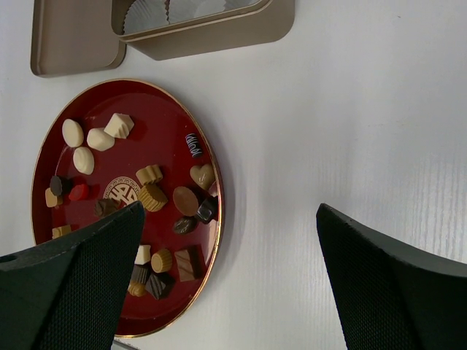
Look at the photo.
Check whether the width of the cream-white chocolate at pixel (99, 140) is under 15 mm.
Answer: Nope.
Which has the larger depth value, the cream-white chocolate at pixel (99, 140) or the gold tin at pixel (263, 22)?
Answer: cream-white chocolate
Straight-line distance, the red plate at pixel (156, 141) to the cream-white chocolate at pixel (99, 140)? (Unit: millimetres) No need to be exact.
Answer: 79
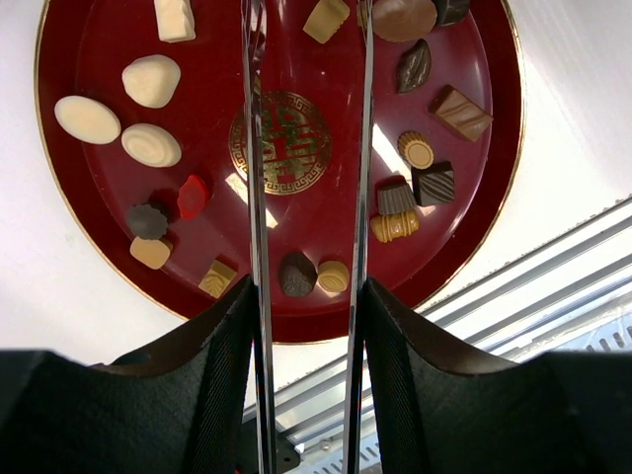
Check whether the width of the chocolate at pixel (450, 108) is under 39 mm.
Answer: Yep.
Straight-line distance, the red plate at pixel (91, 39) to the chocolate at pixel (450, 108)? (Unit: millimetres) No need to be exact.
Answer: 227
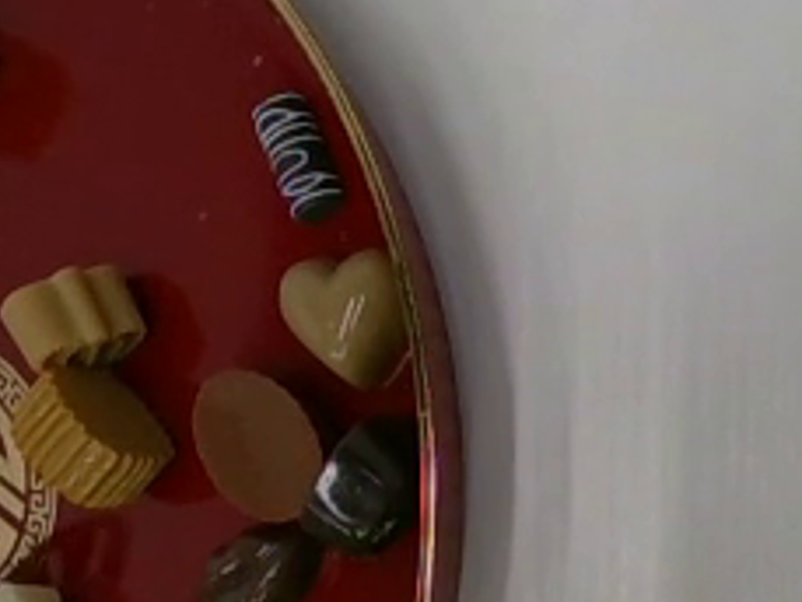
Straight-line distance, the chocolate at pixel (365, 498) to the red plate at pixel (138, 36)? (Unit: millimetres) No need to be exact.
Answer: 128
